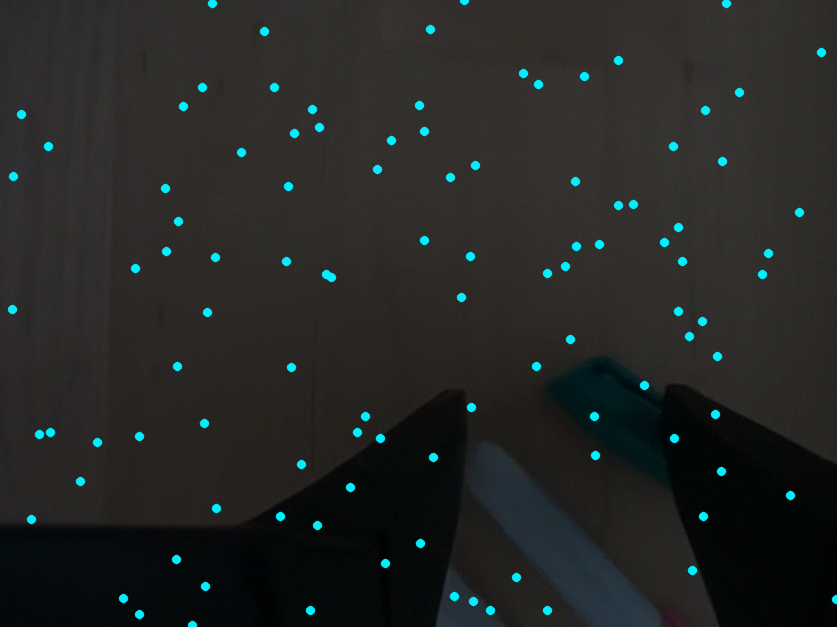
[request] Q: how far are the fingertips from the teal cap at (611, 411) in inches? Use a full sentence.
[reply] The teal cap at (611, 411) lies roughly 0.4 inches from the fingertips.
